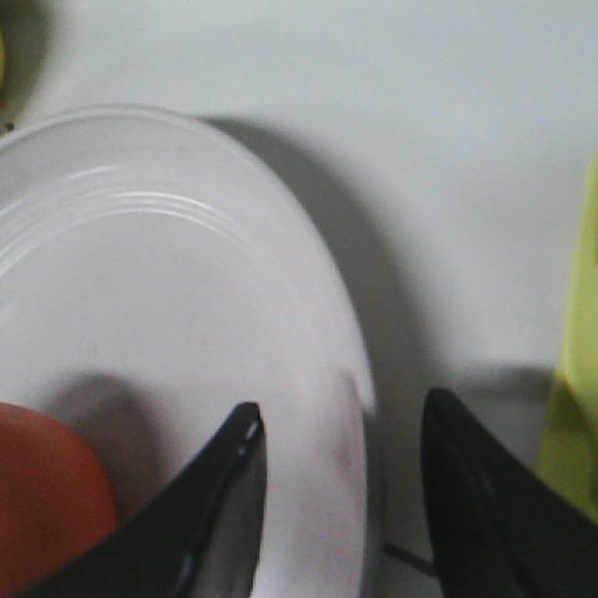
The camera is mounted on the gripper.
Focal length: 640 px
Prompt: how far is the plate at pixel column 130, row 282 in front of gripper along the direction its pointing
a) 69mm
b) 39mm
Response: a) 69mm

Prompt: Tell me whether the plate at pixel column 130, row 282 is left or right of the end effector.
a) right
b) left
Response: b) left

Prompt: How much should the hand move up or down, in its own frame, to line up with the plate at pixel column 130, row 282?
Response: up: 5mm

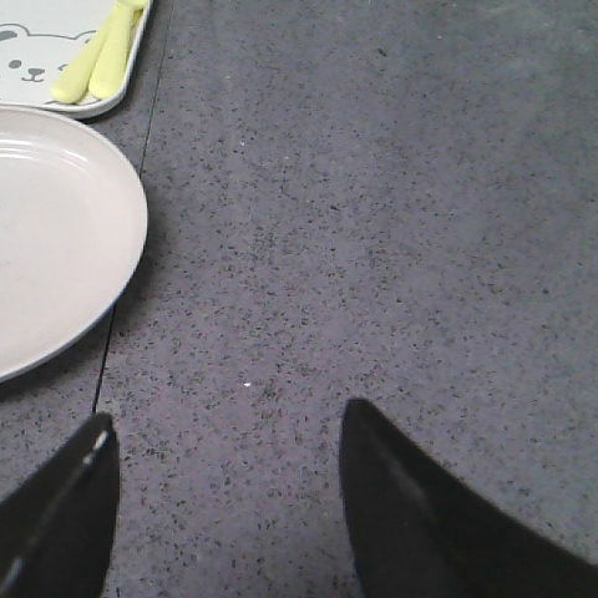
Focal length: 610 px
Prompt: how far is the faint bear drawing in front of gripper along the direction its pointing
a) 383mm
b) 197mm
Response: a) 383mm

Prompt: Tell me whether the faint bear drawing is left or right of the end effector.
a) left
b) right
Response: a) left

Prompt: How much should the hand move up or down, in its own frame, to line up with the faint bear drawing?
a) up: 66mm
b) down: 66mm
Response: a) up: 66mm

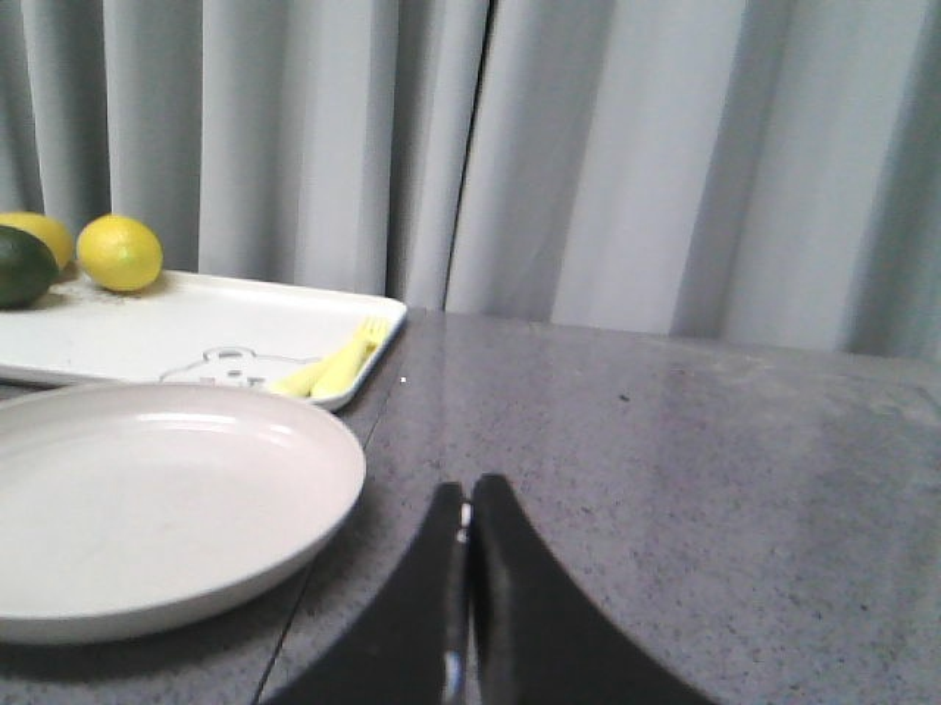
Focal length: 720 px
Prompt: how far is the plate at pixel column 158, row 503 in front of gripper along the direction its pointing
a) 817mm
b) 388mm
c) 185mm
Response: c) 185mm

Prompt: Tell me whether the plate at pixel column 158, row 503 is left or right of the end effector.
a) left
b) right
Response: a) left

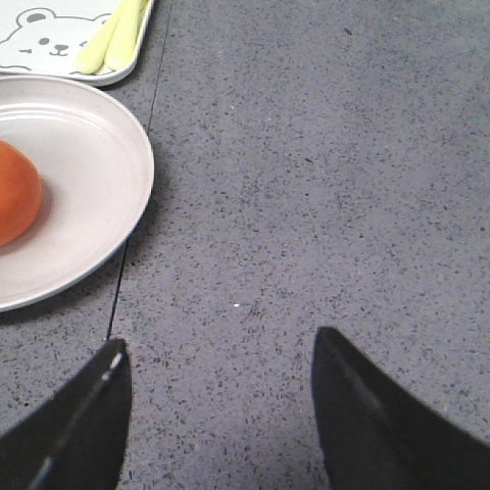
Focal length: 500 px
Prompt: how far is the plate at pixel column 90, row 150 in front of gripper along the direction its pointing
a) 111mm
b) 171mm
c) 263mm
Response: c) 263mm

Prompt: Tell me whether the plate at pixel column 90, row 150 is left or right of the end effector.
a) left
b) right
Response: a) left

